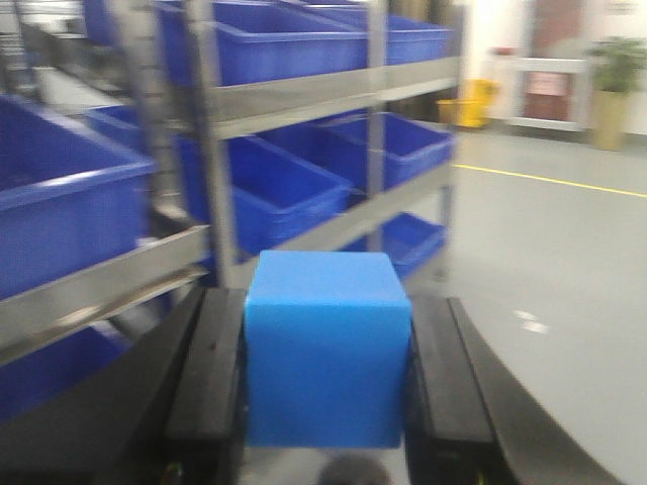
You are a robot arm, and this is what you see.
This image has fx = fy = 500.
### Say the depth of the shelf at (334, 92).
1.33 m.

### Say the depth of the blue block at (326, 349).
0.10 m.

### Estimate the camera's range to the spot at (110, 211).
0.78 m.

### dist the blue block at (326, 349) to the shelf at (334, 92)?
1.29 m.

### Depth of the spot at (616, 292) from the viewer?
2.08 m.

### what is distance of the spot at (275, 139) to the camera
1.79 m.

